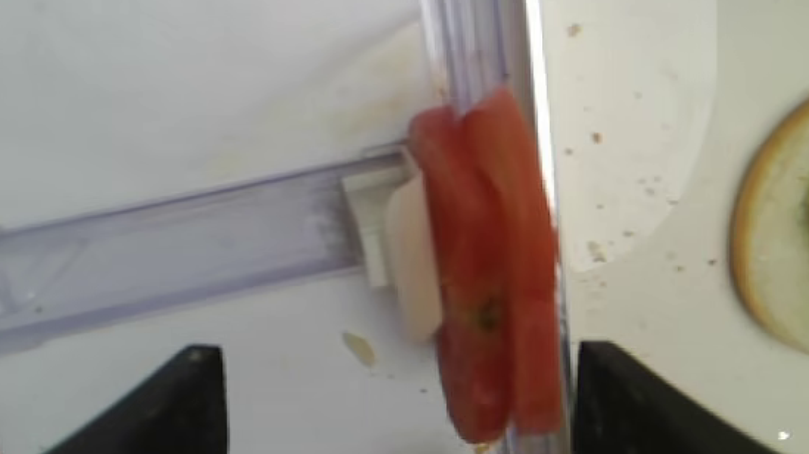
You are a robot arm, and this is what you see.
Would the gripper have to move left or right to meet the tomato slices near 491,264? Answer in a sentence. Answer: Compared with the jaws, the tomato slices near 491,264 is off to the right.
What forward advance puts the fingertips level with the tomato slices near 491,264? Answer in a sentence. Answer: Projected onto the approach axis, the distance from the fingertips to the tomato slices near 491,264 comes to 2.0 inches.
